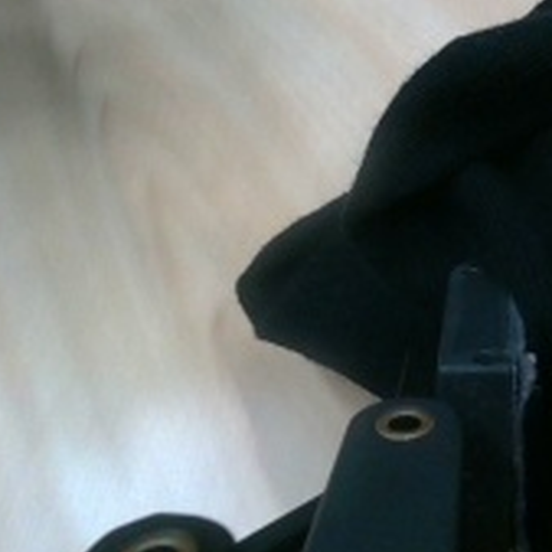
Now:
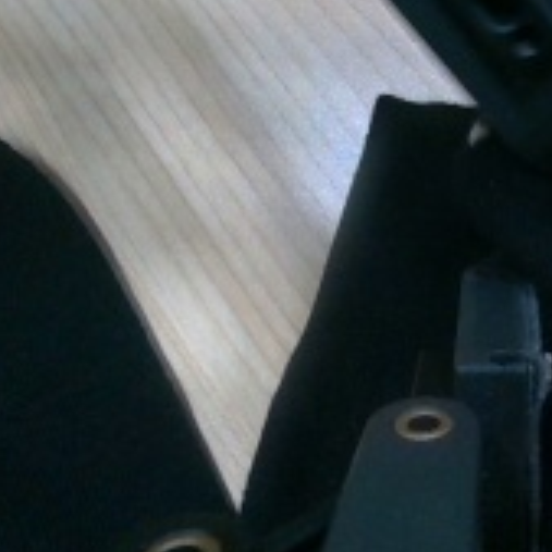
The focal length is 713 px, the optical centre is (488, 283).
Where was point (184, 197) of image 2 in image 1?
hidden
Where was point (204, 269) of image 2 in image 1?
hidden
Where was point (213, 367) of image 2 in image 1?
hidden
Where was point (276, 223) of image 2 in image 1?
hidden
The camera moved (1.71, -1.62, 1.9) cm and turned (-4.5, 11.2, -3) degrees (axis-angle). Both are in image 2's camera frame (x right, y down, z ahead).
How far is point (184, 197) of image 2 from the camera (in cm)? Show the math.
Match in image 1: hidden, so can't triangulate
Depth ≈ 16.4 cm
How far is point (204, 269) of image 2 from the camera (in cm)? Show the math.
Match in image 1: hidden, so can't triangulate
Depth ≈ 15.7 cm
